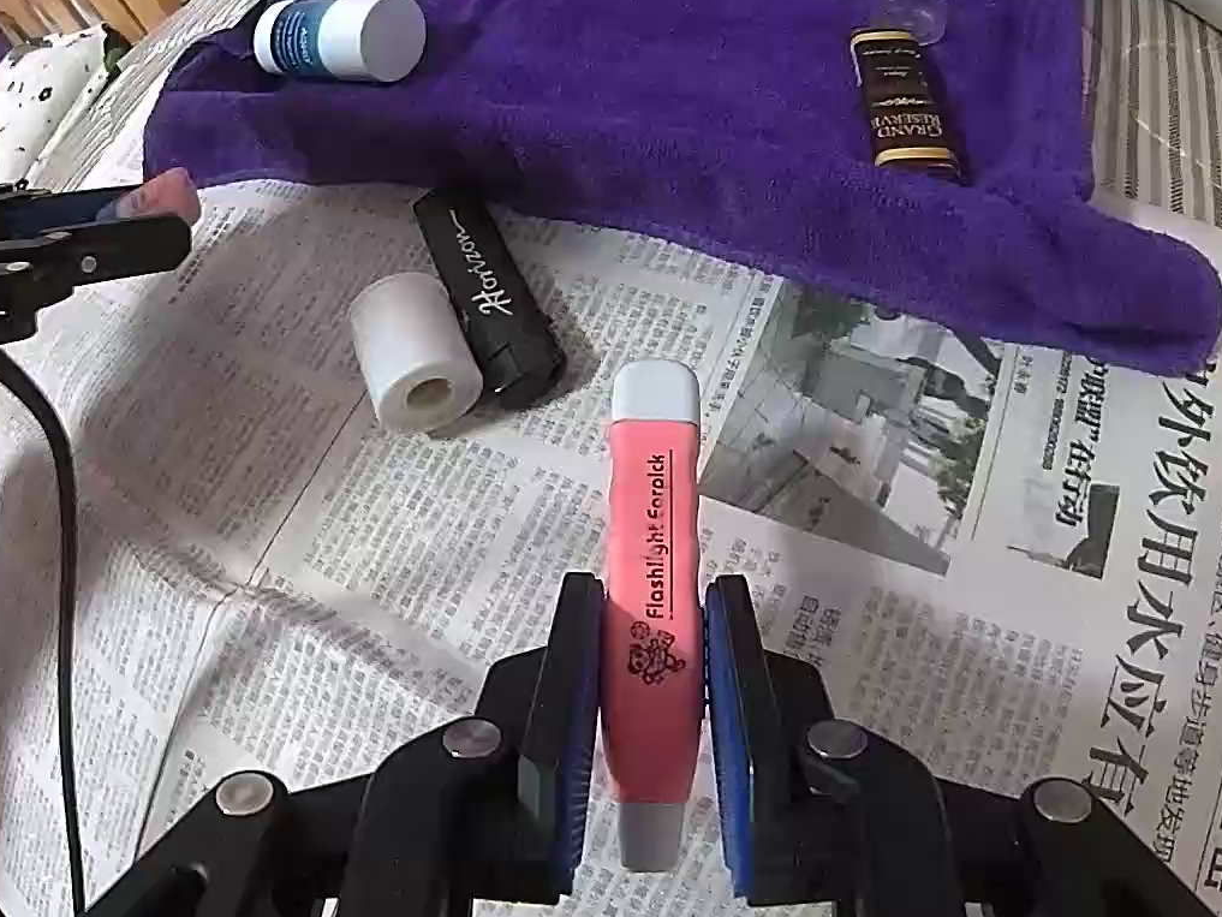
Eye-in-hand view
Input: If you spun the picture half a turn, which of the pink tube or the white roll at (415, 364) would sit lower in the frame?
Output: the white roll
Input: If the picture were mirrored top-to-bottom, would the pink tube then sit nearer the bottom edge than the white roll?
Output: no
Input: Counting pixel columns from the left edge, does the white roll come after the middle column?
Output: no
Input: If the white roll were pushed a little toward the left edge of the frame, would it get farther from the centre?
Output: yes
